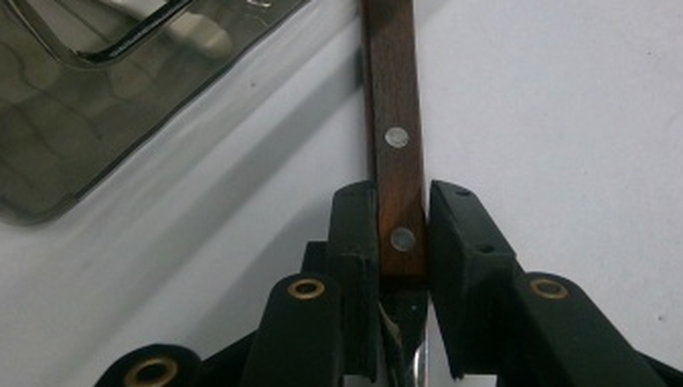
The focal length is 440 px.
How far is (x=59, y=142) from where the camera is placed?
9.7 centimetres

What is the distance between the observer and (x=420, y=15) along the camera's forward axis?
0.462 ft

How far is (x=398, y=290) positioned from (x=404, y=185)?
0.022 metres

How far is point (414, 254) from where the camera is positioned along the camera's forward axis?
3.45 inches

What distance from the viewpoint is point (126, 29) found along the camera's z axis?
133 millimetres

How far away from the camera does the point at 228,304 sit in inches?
4.23

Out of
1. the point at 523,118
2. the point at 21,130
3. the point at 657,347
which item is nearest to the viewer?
the point at 21,130

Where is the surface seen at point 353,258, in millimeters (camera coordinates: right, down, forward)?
(2, 11, 73)

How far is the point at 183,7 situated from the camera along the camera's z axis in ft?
0.324

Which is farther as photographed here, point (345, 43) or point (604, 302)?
point (345, 43)

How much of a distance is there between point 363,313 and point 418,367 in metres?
0.020

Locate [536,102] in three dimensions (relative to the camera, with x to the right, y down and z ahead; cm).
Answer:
(5.9, -2.8, 13.1)

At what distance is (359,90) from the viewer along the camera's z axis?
0.130m

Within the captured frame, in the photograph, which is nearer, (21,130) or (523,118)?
(21,130)

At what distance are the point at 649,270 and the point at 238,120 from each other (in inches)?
4.72

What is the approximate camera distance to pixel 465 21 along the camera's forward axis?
0.462ft

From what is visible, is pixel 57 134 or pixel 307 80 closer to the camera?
pixel 57 134

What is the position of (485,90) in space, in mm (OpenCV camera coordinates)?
(44, -32, 132)

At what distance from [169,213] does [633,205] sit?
12.7 centimetres

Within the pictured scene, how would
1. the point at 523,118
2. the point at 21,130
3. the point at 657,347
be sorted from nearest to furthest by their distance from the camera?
1. the point at 21,130
2. the point at 657,347
3. the point at 523,118

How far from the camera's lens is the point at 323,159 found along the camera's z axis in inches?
4.81

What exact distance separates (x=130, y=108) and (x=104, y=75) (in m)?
0.013

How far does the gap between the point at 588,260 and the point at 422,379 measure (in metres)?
0.061
